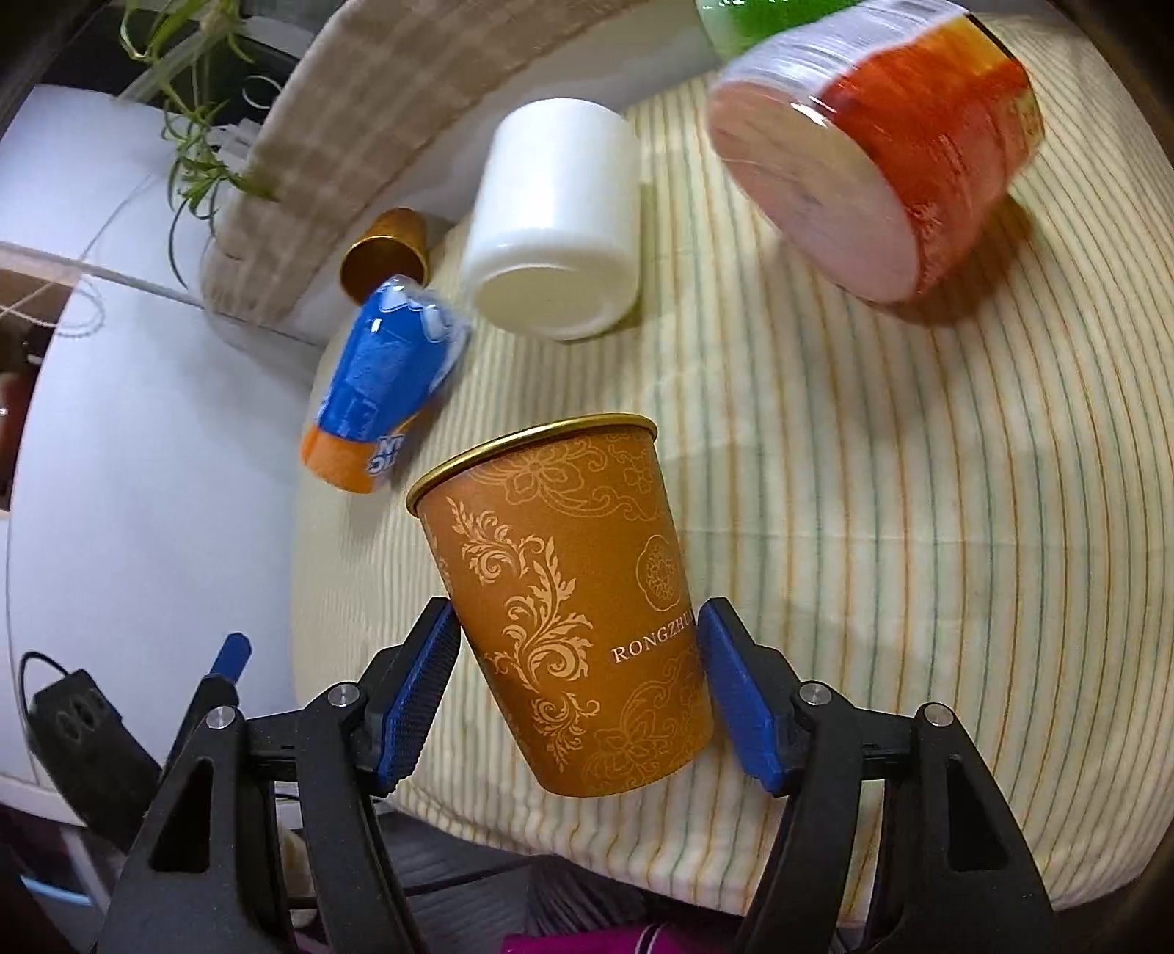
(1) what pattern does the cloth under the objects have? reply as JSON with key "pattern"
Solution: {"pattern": "stripes"}
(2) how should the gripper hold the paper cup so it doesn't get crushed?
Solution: Light grip, don't squeeze hard
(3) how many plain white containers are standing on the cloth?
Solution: There is one plain white container on the cloth.
(4) How much is the width of the orange paper cup at (x=571, y=602)?
Solution: 5.4 cm
